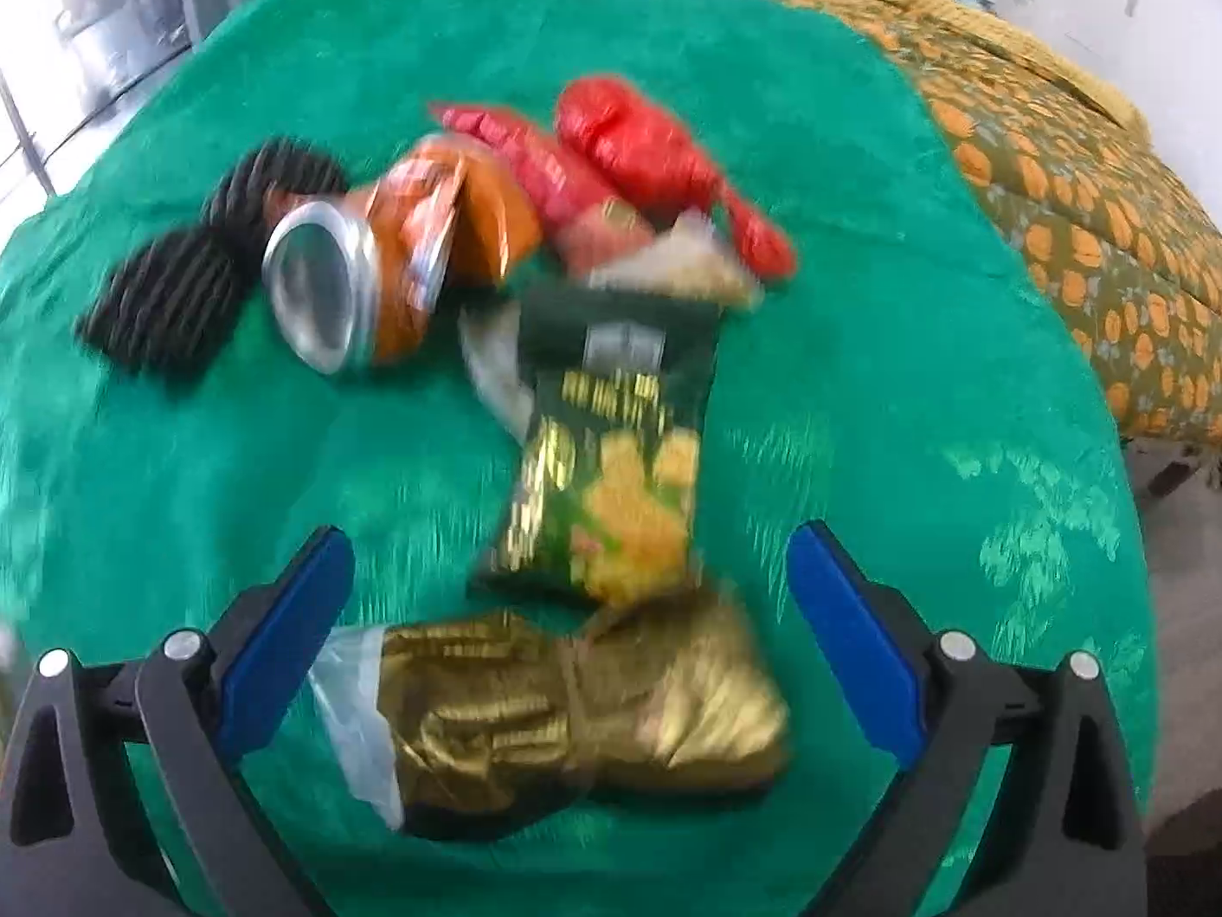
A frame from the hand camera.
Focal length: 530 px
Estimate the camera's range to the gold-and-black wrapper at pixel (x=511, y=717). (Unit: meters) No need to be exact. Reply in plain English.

Seen from the camera, the gold-and-black wrapper at pixel (x=511, y=717) lies at a depth of 0.08 m.

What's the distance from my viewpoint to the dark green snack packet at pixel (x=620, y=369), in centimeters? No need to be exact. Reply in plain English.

The depth of the dark green snack packet at pixel (x=620, y=369) is 13 cm.

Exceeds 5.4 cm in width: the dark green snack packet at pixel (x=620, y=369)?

no

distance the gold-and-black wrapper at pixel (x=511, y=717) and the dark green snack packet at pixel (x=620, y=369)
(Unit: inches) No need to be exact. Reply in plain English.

The estimated distance from the dark green snack packet at pixel (x=620, y=369) to the gold-and-black wrapper at pixel (x=511, y=717) is 3 in.

